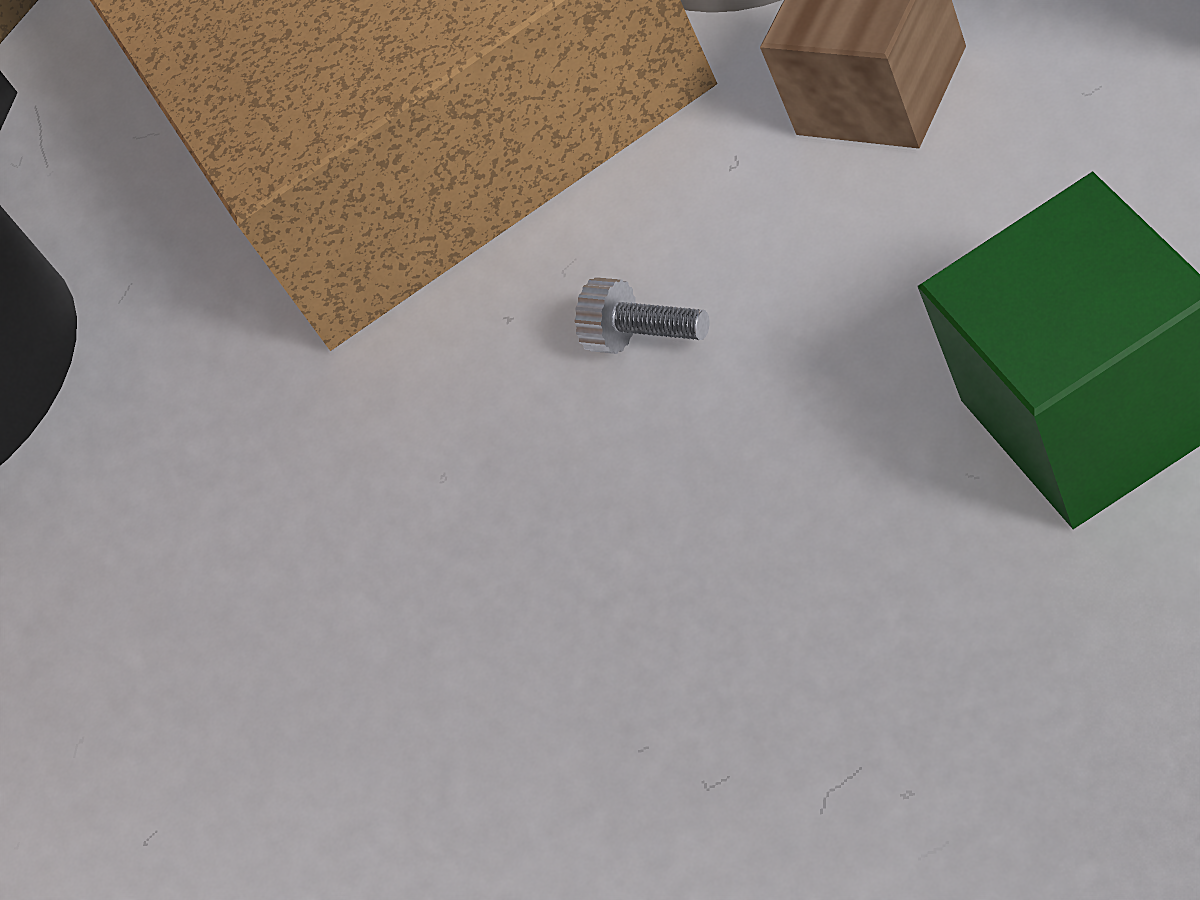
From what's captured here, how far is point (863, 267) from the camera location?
42.7cm

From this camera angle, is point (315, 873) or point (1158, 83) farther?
point (1158, 83)

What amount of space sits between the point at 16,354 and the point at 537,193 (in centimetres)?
11.6

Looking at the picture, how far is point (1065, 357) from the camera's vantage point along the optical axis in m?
0.356

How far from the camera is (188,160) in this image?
0.515 meters

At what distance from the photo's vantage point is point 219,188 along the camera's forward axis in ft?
1.438

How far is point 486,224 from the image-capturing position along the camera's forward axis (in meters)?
0.462

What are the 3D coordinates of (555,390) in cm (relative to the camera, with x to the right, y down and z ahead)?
(-0.9, -1.2, 43.7)

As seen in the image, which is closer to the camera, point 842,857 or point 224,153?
point 842,857

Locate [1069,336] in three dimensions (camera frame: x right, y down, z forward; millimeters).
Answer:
(75, -18, 358)

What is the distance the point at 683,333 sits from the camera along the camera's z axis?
423mm

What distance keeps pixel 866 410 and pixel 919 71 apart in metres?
0.071

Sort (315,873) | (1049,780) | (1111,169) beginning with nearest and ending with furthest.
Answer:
(1049,780)
(315,873)
(1111,169)

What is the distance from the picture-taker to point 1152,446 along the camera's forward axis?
372 mm

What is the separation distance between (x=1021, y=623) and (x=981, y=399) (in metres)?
0.039

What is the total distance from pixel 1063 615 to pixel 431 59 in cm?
16.6

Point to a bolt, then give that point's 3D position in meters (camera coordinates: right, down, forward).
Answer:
[624,317], at (0.005, -0.025, 0.428)

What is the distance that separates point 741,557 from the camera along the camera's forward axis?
1.310 ft
